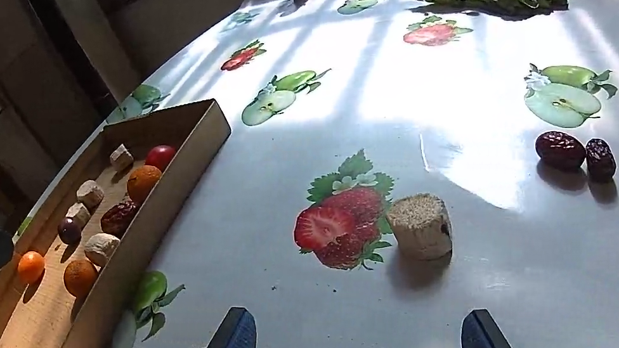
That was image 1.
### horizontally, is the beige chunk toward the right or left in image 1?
right

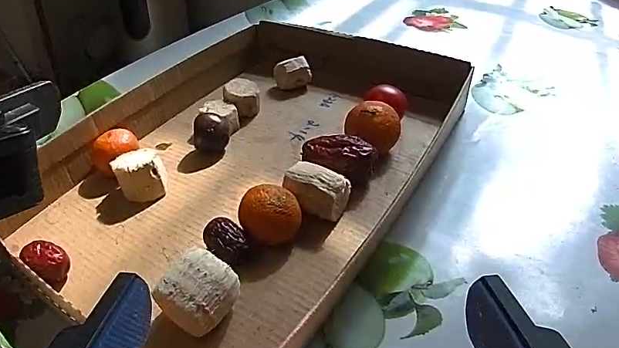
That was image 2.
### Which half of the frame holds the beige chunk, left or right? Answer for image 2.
left

